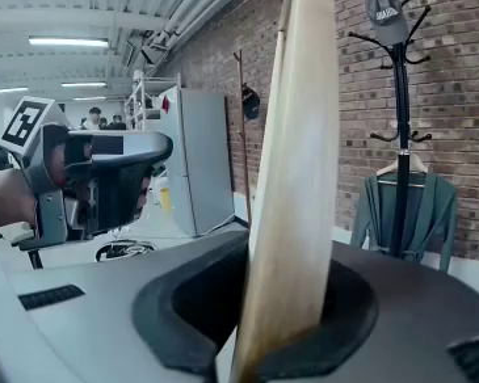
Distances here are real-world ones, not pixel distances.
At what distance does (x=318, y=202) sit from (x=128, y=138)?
18.7 cm

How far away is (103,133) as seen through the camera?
0.561 feet

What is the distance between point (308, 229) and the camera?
7.0 cm

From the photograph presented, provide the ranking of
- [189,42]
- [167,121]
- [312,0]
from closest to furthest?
1. [312,0]
2. [167,121]
3. [189,42]

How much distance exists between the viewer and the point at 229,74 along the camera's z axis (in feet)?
6.12

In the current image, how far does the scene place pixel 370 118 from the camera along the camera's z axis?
3.057ft

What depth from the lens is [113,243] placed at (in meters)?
1.45

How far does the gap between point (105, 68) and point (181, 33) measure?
288.7 centimetres

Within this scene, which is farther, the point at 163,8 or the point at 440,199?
the point at 163,8

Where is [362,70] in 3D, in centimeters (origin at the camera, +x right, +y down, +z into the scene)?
(71.4, -66.3, 85.3)

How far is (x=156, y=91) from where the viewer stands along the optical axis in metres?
2.94

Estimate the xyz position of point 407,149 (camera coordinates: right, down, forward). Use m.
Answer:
(0.682, -0.127, 0.633)

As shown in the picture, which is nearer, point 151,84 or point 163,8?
point 163,8

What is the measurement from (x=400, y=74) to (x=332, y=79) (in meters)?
0.86

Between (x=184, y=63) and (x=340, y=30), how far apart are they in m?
2.65

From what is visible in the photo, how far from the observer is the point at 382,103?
0.84 meters

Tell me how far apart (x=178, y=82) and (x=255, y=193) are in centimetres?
228.5

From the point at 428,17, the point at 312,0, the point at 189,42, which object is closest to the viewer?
the point at 312,0

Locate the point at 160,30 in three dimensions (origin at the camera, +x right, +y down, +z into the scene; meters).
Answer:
(-1.339, -2.394, 2.343)

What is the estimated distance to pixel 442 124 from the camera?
63.6cm

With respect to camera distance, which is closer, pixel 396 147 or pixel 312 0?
pixel 312 0

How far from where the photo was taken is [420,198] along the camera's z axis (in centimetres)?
69.7

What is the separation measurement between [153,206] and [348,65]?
293.0 cm
